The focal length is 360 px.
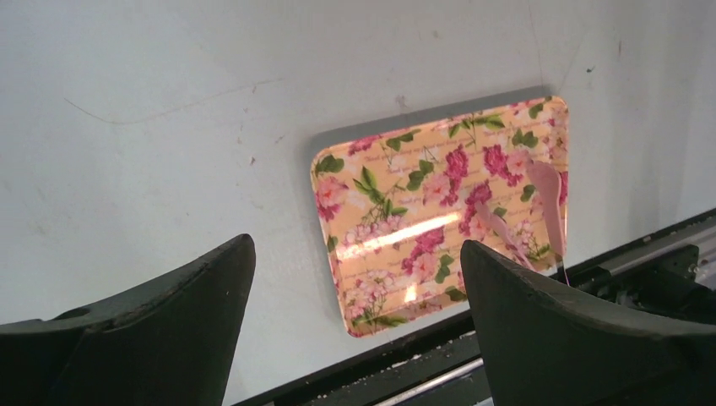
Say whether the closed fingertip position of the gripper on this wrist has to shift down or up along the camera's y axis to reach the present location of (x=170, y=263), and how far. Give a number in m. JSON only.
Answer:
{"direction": "down", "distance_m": 0.036}

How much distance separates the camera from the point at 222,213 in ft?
1.08

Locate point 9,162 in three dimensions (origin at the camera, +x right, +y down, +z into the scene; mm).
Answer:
(-266, -31, 273)

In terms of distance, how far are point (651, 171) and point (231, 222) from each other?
1.773 feet

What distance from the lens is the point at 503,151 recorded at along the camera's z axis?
401 millimetres

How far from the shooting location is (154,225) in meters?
0.32

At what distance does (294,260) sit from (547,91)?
333 millimetres

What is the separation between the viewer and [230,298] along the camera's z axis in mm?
122

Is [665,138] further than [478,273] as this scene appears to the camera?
Yes

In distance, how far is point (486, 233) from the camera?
0.42 meters

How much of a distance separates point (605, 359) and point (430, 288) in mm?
367

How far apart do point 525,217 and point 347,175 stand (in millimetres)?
231

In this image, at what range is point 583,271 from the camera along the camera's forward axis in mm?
505

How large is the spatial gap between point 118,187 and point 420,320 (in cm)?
34.1

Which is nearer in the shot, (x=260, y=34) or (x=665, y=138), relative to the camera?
(x=260, y=34)

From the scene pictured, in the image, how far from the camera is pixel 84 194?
0.29 m

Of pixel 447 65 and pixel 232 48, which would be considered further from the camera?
pixel 447 65

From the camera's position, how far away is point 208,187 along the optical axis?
32.1 centimetres

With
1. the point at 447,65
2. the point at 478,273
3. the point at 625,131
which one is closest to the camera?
the point at 478,273

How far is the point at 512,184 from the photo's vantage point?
0.42m

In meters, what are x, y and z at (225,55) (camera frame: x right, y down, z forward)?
(-0.111, -0.123, 0.298)

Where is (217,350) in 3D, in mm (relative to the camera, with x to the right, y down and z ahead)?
(-44, 45, 110)

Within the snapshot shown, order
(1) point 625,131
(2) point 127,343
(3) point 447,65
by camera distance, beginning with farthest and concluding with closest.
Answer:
1. (1) point 625,131
2. (3) point 447,65
3. (2) point 127,343

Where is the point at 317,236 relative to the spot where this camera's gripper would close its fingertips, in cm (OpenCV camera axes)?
(-4.1, 1.5, 21.5)

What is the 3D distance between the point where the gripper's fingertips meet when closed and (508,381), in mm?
72

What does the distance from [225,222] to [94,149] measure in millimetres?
116

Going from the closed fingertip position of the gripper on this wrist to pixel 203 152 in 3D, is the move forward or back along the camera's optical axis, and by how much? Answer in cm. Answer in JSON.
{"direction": "forward", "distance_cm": 16.3}
